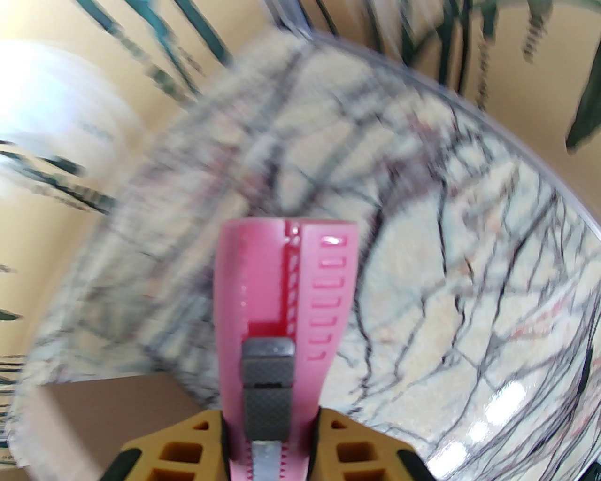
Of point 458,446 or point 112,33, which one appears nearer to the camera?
point 458,446

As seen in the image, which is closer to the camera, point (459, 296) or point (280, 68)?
point (459, 296)

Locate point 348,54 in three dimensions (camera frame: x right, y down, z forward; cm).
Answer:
(9.6, -23.1, 32.5)

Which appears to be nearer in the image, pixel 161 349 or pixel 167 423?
pixel 167 423

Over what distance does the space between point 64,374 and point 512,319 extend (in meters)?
0.575

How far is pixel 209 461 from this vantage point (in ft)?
0.190

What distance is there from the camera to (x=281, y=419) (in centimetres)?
7.4

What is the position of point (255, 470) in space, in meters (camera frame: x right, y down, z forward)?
(-0.005, 0.072, 0.080)

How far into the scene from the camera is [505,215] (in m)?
0.226

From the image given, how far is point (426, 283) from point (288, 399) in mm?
213

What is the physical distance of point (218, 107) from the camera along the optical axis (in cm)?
37.1

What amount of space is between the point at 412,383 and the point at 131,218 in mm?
368

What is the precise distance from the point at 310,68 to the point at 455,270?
0.278m

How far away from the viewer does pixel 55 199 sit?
355 millimetres

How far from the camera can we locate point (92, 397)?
7.61 inches

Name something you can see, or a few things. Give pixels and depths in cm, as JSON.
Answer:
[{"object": "tabletop", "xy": [468, 281], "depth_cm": 22.9}]

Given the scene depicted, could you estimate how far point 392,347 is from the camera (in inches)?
9.48

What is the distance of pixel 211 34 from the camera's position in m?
0.359
